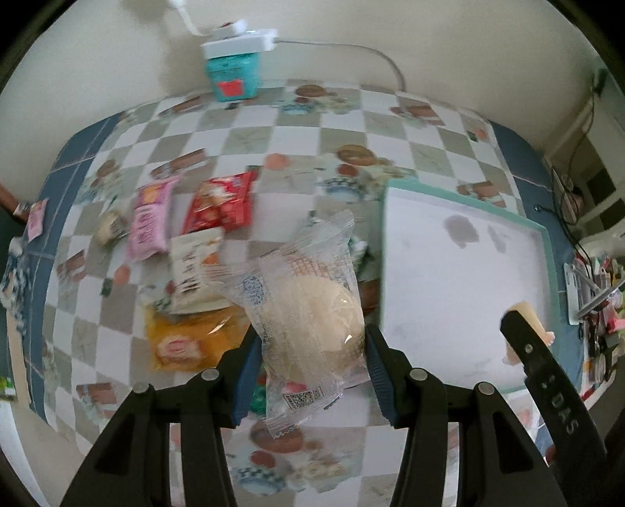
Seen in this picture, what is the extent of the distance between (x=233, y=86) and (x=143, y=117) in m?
0.213

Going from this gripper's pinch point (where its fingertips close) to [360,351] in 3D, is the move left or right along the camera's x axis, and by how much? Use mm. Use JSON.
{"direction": "right", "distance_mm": 23}

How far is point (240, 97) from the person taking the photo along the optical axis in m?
0.319

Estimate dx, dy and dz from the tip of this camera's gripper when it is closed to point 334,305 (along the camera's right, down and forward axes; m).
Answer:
(0.010, -0.018, -0.024)

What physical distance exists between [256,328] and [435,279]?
0.206 metres

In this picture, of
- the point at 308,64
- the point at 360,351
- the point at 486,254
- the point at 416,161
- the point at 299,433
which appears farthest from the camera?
the point at 308,64

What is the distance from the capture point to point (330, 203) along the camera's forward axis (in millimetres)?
262

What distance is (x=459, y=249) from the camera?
0.247 metres

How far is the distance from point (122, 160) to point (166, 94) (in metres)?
0.188

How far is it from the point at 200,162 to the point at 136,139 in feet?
0.625

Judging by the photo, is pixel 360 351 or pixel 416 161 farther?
pixel 416 161

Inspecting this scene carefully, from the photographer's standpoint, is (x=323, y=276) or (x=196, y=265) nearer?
(x=323, y=276)

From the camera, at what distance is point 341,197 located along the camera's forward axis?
10.44 inches

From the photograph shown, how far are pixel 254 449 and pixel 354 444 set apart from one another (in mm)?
98

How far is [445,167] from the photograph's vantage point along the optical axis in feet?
0.944

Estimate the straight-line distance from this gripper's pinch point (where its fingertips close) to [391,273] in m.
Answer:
0.137

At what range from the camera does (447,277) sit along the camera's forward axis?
9.33 inches

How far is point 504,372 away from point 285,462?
27.2 centimetres

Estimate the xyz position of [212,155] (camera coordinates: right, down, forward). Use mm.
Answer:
(-135, -154, 283)

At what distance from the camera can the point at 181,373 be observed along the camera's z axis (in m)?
0.203

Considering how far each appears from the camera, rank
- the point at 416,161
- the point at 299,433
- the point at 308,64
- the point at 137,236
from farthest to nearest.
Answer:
the point at 308,64 → the point at 416,161 → the point at 137,236 → the point at 299,433

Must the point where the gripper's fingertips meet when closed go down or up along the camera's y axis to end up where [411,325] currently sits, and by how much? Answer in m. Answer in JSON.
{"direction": "down", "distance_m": 0.022}

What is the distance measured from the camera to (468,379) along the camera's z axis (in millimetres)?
203

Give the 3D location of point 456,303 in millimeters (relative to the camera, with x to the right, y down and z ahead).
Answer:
(160, 39, 228)

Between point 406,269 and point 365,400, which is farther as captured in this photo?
point 406,269

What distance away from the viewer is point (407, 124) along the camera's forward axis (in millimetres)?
314

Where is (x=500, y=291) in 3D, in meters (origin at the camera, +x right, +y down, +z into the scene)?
(0.240, 0.029, 0.234)
